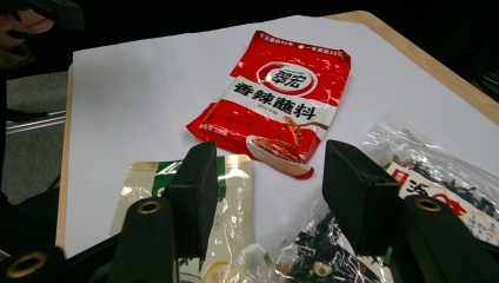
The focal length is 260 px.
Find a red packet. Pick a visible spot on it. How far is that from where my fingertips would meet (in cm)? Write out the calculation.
Where the fingertips would meet: pixel (269, 156), depth ≈ 11.2 cm
Red packet: pixel (265, 119), depth ≈ 30.6 cm
Forward = object depth - fingertip depth = 30.6 - 11.2 = 19.4 cm
Right of the fingertips ≈ 1.1 cm
Down from the fingertips ≈ -3.2 cm
Total distance = √(forward² + right² + down²) = √(19.4² + 1.1² + (-3.2)²) = 19.7 cm
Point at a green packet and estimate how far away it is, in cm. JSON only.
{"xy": [150, 173], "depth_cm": 26.8}
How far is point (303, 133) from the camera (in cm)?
29.3
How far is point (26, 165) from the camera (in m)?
1.020
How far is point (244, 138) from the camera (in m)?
0.280
